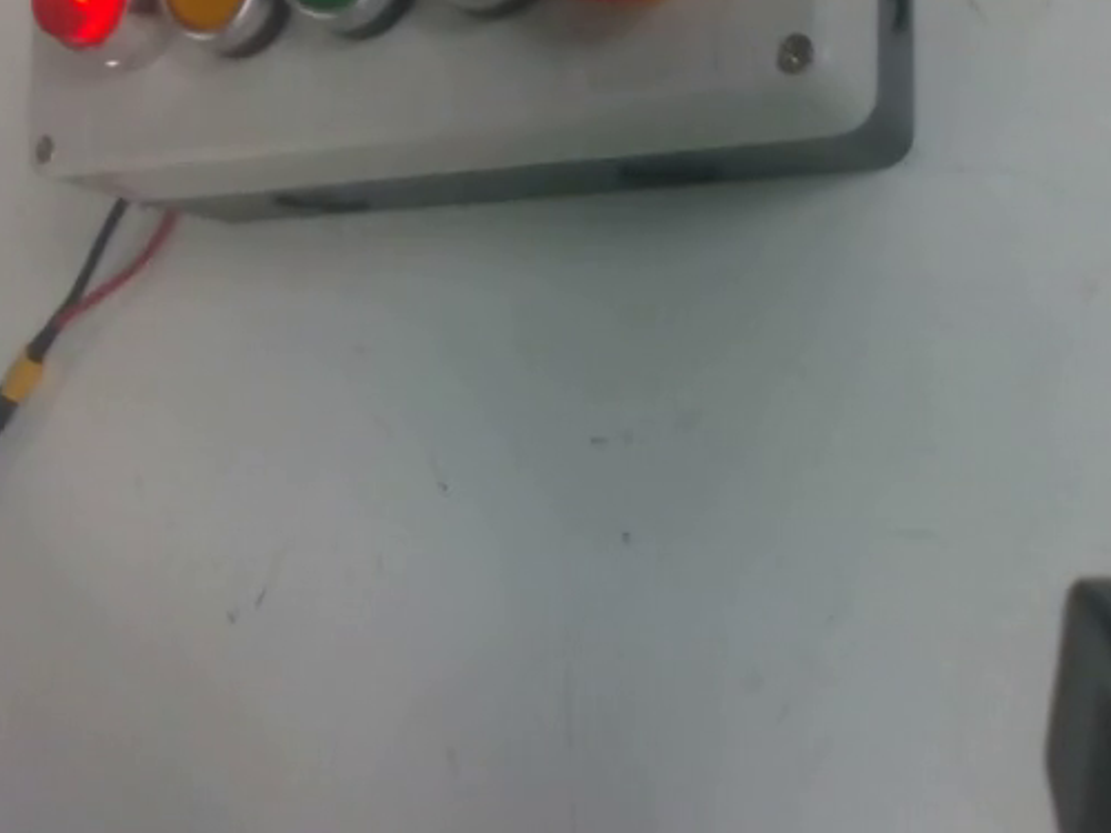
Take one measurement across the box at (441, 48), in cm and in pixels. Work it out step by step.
Actual size ≈ 20.8 cm
Edges: (32, 48), (912, 48)
Size in the image = 912 - 32 = 880 px
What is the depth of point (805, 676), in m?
0.310
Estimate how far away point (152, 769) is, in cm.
39.3
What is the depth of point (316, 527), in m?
0.372
